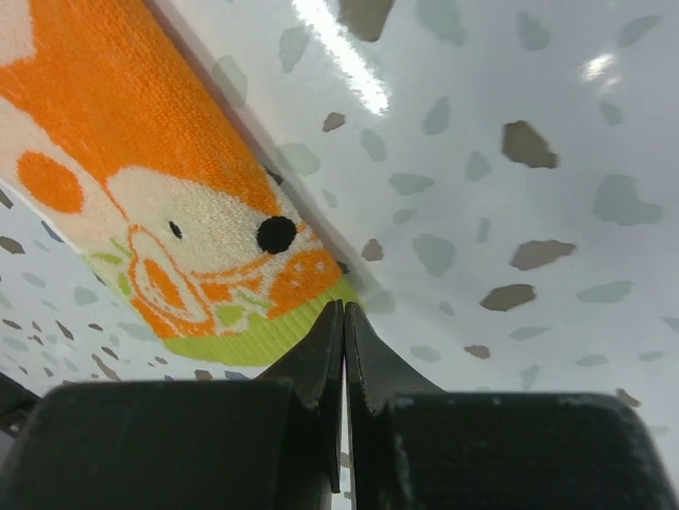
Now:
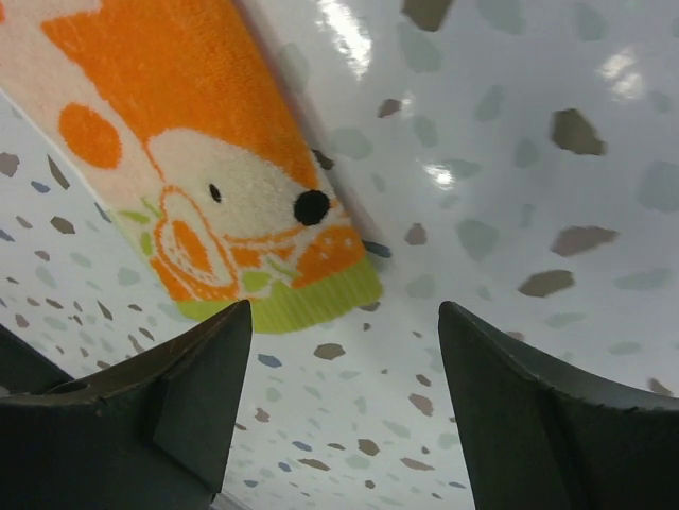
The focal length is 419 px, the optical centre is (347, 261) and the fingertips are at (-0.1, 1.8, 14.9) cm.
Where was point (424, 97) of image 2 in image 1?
[369, 109]
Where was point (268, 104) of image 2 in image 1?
[214, 133]
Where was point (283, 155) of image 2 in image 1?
[237, 184]
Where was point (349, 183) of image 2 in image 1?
[310, 201]
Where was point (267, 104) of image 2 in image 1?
[213, 133]
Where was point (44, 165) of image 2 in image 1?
out of view
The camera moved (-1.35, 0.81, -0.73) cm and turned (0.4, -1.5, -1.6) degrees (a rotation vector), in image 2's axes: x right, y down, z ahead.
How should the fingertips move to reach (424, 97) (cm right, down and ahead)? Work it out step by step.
In image 1: (369, 109)
Lens distortion: small
Corrected for the turn = (369, 109) rotated by (-0.4, 1.5, 1.6) degrees = (384, 113)
Parallax in x = 384 - 424 = -40 px
Pixels from centre = 384 - 347 = 37 px
Depth = (focal length * move right - pixels from centre * move ahead) / parallax = (419 * (-1.35) - 37 * (-0.73)) / (-40) = (-565.65 - (-27.01)) / (-40) = -538.64 / (-40) = 13.5 cm
Right of the camera = (x - centre x) * depth / focal length = (424 - 347) * 13.5 / 419 = 2.5 cm
Down from the camera = (y - centre y) * depth / focal length = (97 - 261) * 13.5 / 419 = -5.3 cm
Offset = (right, down, depth) - fingertips = (2.5, -5.3, 13.5) - (-0.1, 1.8, 14.9) = (2.6, -7.1, -1.4) cm
Between the fingers? no
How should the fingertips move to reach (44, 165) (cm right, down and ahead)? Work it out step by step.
In image 1: out of view, so can't triangulate
Depth ≈ 20.7 cm
Right of the camera ≈ -15.3 cm
Down from the camera ≈ -4.8 cm
Offset = (right, down, depth) - fingertips = (-15.3, -4.8, 20.7) - (-0.1, 1.8, 14.9) = (-15.2, -6.6, 5.8) cm
Between the fingers? no
